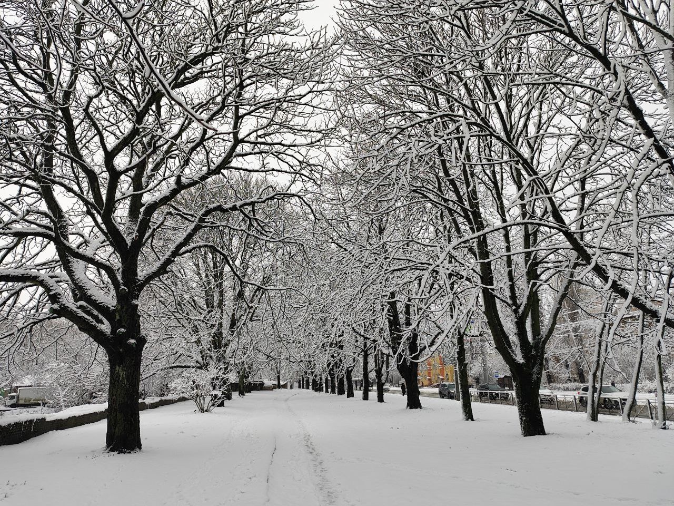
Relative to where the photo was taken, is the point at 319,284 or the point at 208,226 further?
the point at 319,284

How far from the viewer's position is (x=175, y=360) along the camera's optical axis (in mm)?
22734

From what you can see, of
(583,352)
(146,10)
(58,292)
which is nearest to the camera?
(146,10)

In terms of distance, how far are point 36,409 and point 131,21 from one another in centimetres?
2498

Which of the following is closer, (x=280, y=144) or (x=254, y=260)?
(x=280, y=144)

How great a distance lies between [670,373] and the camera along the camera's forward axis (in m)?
29.2

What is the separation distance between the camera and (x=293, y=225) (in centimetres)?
1334

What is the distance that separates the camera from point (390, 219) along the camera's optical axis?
11.6m

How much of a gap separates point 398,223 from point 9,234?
9.39 meters

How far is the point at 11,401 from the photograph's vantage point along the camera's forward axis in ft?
121

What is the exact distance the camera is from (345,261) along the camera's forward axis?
1126 cm

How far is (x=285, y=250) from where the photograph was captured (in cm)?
1088

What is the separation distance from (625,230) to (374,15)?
708 cm

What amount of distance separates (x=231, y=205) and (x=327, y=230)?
4.13 m

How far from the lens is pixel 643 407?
56.2 feet

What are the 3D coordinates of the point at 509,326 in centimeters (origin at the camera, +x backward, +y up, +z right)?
(-1455, -260, 610)

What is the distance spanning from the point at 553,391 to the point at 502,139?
3037cm

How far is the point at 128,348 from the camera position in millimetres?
8852

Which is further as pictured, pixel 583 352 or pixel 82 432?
pixel 583 352

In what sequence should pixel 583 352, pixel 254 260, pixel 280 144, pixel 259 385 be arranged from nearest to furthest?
pixel 280 144 < pixel 583 352 < pixel 254 260 < pixel 259 385

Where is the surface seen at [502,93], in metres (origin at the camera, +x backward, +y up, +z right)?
(-6.05, 2.35, 2.43)

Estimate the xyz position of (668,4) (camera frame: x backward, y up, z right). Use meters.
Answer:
(-6.35, 3.83, 5.11)

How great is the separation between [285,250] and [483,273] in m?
5.09
